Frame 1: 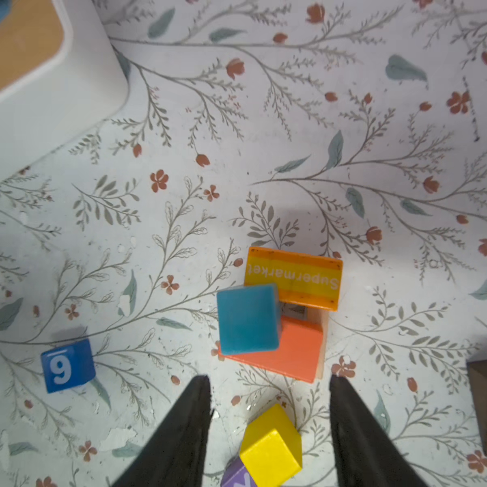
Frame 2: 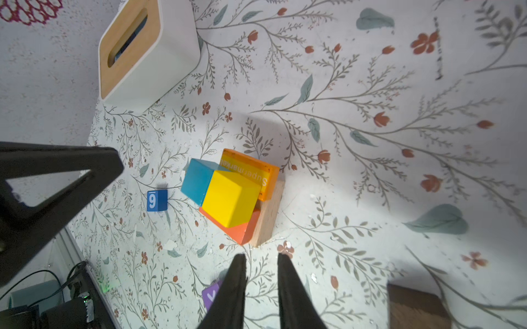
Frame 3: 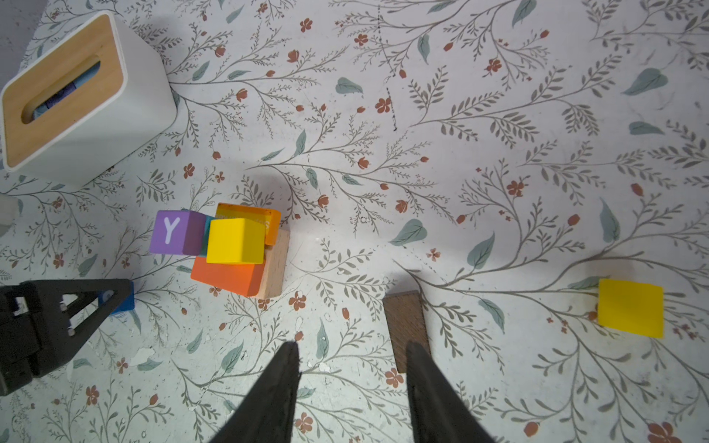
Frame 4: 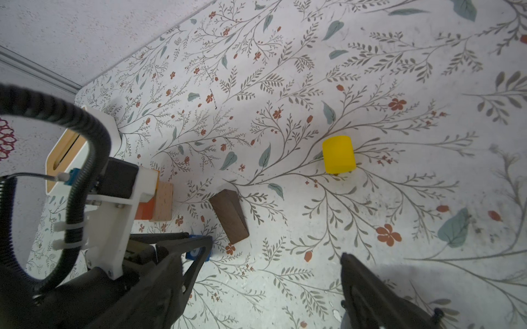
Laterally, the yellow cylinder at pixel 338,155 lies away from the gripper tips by 0.078 m right.
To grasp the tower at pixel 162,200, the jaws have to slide left.
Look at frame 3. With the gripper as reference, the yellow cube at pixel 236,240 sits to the left.
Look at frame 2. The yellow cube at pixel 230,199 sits 0.047 m from the gripper's fingertips.
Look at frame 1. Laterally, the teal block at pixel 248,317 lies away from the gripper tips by 0.009 m left.
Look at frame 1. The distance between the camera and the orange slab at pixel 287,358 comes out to 0.161 m.
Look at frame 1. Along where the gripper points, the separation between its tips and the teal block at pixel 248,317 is 0.043 m.
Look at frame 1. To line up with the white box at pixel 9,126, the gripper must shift left.
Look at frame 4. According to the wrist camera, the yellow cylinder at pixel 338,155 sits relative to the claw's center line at 0.008 m up.
